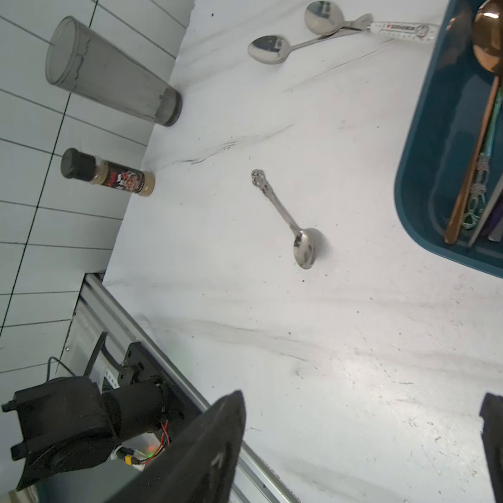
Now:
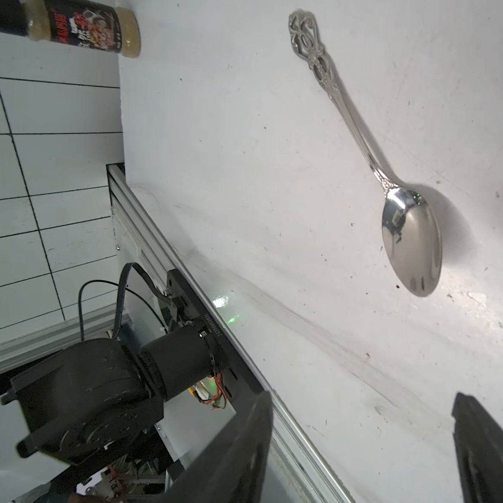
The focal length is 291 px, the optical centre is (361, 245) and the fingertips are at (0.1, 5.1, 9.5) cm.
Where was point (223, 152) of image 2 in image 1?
[203, 239]
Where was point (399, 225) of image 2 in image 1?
[299, 241]
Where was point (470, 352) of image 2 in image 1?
[338, 300]
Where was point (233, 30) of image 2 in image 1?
[220, 179]
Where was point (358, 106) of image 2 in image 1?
[282, 202]
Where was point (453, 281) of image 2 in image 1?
[325, 267]
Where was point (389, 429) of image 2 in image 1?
[304, 384]
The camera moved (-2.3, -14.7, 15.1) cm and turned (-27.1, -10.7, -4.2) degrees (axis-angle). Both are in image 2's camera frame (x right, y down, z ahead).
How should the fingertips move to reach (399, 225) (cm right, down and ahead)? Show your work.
In image 1: (299, 241)
Lens distortion: small
Without the rotation = (299, 241) rotated by (27.1, 10.7, 4.2) degrees = (357, 89)
Disparity in y = 89 − 225 = -136 px
Pixels from centre = 89 − 245 = -156 px
Depth = (focal length × move down − pixels from centre × move ahead) / disparity = (291 × (-14.7) − (-156) × 15.1) / (-136) = (-4277.7 − (-2355.6)) / (-136) = -1922.1 / (-136) = 14.1 cm
Right of the camera = (x − centre x) × depth / focal length = (399 − 361) × 14.1 / 291 = 1.8 cm
Down from the camera = (y − centre y) × depth / focal length = (225 − 245) × 14.1 / 291 = -1.0 cm
Offset = (right, down, depth) − fingertips = (1.8, -1.0, 14.1) − (0.1, 5.1, 9.5) = (1.7, -6.1, 4.6) cm
Between the fingers? no
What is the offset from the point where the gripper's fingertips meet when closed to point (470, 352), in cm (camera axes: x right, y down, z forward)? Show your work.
In image 1: (338, 300)
Lens distortion: small
Without the rotation = (338, 300) rotated by (27.1, 10.7, 4.2) degrees = (395, 159)
Disparity in y = 159 − 352 = -193 px
Pixels from centre = 159 − 245 = -86 px
Depth = (focal length × move down − pixels from centre × move ahead) / disparity = (291 × (-14.7) − (-86) × 15.1) / (-193) = (-4277.7 − (-1298.6)) / (-193) = -2979.1 / (-193) = 15.4 cm
Right of the camera ≈ 5.8 cm
Down from the camera ≈ 5.3 cm
Offset = (right, down, depth) − fingertips = (5.8, 5.3, 15.4) − (0.1, 5.1, 9.5) = (5.7, 0.2, 5.9) cm
Between the fingers? no
